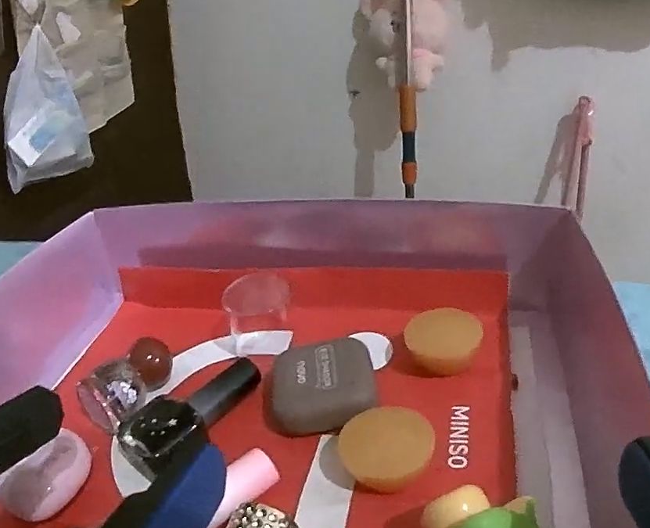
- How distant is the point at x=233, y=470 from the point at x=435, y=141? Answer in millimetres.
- around 1042 mm
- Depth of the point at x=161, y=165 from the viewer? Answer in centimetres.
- around 128.4 cm
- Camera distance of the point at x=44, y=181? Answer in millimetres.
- around 902 mm
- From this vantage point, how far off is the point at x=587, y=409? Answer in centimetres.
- around 16.5 cm
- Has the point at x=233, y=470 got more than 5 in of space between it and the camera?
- yes
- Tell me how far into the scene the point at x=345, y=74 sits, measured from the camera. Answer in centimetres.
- around 110.2 cm
